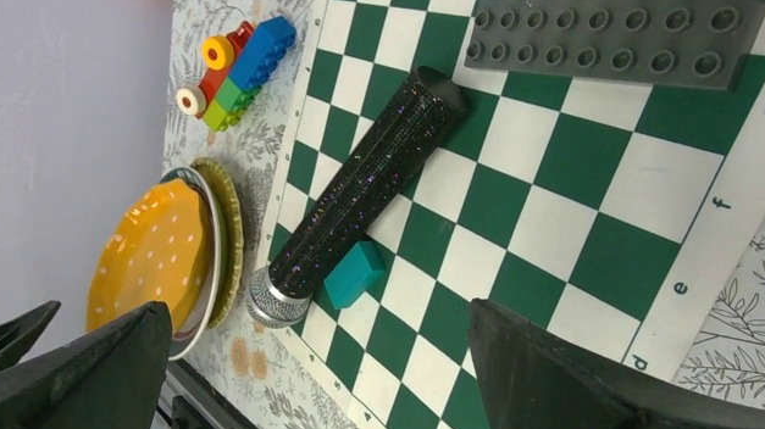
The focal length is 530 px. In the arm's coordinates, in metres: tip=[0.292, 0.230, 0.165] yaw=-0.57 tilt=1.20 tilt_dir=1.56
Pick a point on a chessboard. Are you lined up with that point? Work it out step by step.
Chessboard: at (580, 211)
Spot straight below the gripper: (600, 292)
Error right in the picture ≈ -0.008 m
Error up in the picture ≈ 0.037 m
Picture right, in the arm's axes = (cos(yaw), sin(yaw)) = (cos(-0.57), sin(-0.57)) = (0.842, -0.540)
Picture up, in the arm's axes = (-sin(yaw), cos(yaw)) = (0.540, 0.842)
Move = error right · picture right + error up · picture up = -0.008 · (0.842, -0.540) + 0.037 · (0.540, 0.842) = (0.013, 0.035) m
Goal = tip + move = (0.292, 0.230) + (0.013, 0.035) = (0.305, 0.265) m
Distance to move = √(0.013² + 0.035²) = 0.037 m
Lined up (within 0.02 m)? 0.037 ≥ 0.02, so no
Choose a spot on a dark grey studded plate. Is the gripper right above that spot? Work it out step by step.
Dark grey studded plate: at (611, 15)
Spot straight below the gripper: (600, 292)
Error right in the picture ≈ 0.015 m
Error up in the picture ≈ 0.120 m
Picture right, in the arm's axes = (cos(yaw), sin(yaw)) = (cos(-0.57), sin(-0.57)) = (0.842, -0.540)
Picture up, in the arm's axes = (-sin(yaw), cos(yaw)) = (0.540, 0.842)
Move = error right · picture right + error up · picture up = 0.015 · (0.842, -0.540) + 0.120 · (0.540, 0.842) = (0.077, 0.093) m
Goal = tip + move = (0.292, 0.230) + (0.077, 0.093) = (0.369, 0.323) m
Distance to move = √(0.077² + 0.093²) = 0.121 m
Lined up (within 0.02 m)? 0.121 ≥ 0.02, so no
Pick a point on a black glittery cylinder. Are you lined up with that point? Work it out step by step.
Black glittery cylinder: at (425, 110)
Spot straight below the gripper: (600, 292)
Error right in the picture ≈ -0.073 m
Error up in the picture ≈ 0.096 m
Picture right, in the arm's axes = (cos(yaw), sin(yaw)) = (cos(-0.57), sin(-0.57)) = (0.842, -0.540)
Picture up, in the arm's axes = (-sin(yaw), cos(yaw)) = (0.540, 0.842)
Move = error right · picture right + error up · picture up = -0.073 · (0.842, -0.540) + 0.096 · (0.540, 0.842) = (-0.010, 0.120) m
Goal = tip + move = (0.292, 0.230) + (-0.010, 0.120) = (0.282, 0.350) m
Distance to move = √((-0.010)² + 0.120²) = 0.120 m
Lined up (within 0.02 m)? 0.120 ≥ 0.02, so no
